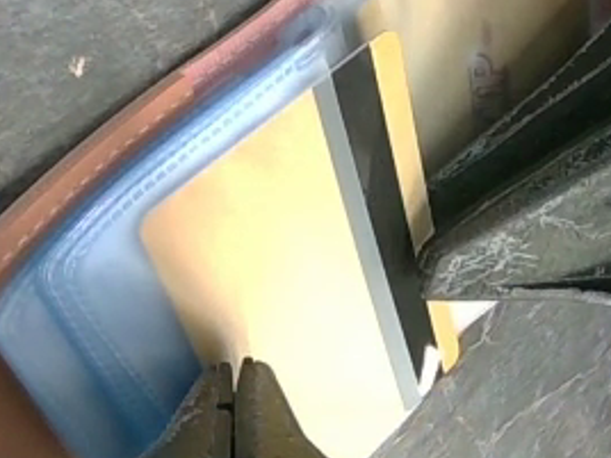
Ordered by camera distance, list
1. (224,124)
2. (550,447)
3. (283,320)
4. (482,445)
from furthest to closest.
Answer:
(550,447), (482,445), (283,320), (224,124)

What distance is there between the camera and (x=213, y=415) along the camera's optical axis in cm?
11.7

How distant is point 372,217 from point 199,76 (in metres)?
0.04

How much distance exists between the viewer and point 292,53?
0.14m

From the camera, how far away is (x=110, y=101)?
12.3cm

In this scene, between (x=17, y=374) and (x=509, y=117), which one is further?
(x=509, y=117)

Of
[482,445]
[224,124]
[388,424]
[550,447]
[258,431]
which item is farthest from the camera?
[550,447]

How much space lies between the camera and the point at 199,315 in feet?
0.45

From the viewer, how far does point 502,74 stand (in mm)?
182

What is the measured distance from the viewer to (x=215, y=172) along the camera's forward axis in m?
0.13

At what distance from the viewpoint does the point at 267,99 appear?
13.3 centimetres

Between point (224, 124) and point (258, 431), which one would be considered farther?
point (224, 124)

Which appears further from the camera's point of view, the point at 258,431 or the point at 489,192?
the point at 489,192

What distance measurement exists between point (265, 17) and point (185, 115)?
0.068 feet

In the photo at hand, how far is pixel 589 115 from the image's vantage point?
0.17m

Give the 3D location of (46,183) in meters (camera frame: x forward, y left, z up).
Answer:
(0.117, 0.034, 0.006)

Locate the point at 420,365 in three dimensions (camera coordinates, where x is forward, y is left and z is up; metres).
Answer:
(0.184, -0.023, -0.028)

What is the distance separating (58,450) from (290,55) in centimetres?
6.8

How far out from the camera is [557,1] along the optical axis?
187 millimetres

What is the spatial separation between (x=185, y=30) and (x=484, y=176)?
69 mm

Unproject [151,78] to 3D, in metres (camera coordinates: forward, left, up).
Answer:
(0.127, 0.022, 0.021)

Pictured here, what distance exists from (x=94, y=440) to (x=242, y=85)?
57 millimetres
